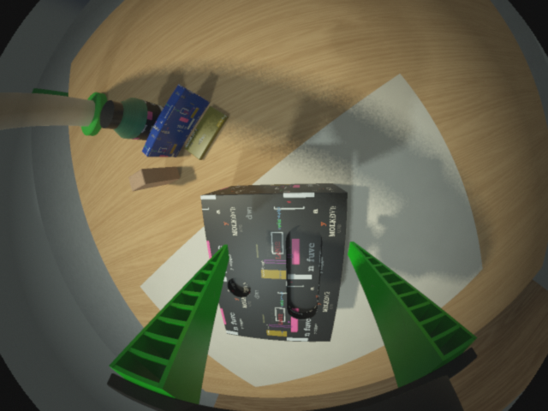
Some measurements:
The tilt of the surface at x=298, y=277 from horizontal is 0°.
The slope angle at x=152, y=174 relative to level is 90°.
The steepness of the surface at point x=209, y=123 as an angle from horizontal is 0°.
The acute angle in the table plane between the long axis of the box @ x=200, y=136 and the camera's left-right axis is 54°.
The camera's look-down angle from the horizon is 75°.
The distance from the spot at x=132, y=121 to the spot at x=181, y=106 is 2 inches.
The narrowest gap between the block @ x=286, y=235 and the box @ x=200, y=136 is 2 inches.
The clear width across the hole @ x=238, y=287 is 1 inch.
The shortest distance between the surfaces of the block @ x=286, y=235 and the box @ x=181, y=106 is 3 inches.
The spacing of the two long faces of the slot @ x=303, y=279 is 1 inch.
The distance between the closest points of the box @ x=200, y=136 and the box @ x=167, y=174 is 1 inch.
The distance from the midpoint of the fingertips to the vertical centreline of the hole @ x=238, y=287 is 3 inches.
